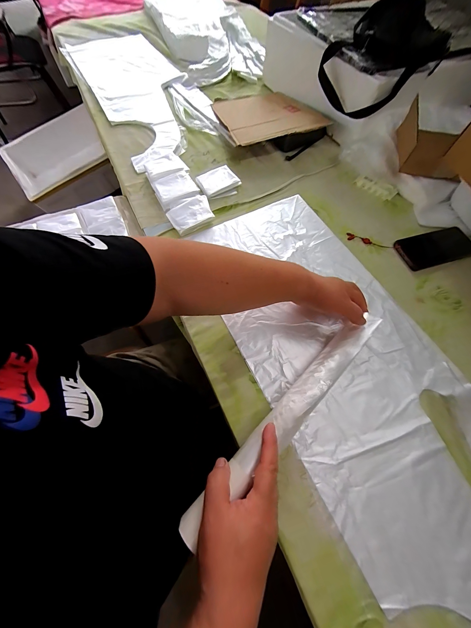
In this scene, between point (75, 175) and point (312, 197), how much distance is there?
48.56 inches

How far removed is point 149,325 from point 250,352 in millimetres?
551

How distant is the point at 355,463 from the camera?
13.37 inches

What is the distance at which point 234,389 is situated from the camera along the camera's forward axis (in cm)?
37.8

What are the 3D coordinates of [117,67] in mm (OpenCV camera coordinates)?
(-453, -951, 884)

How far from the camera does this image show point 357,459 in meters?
0.34

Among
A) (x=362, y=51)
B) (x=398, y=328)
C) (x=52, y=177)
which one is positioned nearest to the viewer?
(x=398, y=328)

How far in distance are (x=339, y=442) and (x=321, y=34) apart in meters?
0.92

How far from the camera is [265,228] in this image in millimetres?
524

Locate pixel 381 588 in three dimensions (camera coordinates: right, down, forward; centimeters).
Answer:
(17.1, 32.0, 28.6)

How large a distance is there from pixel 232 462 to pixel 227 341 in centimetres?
18.0

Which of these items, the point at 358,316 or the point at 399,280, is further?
the point at 399,280

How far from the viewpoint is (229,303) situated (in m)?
0.32

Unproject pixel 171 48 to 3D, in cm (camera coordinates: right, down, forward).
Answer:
(-25.5, -105.3, 91.0)

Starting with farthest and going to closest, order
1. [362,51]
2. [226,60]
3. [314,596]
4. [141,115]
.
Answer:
[226,60] > [141,115] > [362,51] > [314,596]

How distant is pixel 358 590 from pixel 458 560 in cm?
13.1

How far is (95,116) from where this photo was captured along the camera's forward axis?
71.9 cm

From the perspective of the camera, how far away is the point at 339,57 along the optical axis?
1.770 ft

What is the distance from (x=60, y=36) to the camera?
0.95m

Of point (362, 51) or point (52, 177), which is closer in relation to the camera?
point (362, 51)

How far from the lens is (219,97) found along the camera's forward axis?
75.7 centimetres

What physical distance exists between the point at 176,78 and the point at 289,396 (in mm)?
1069
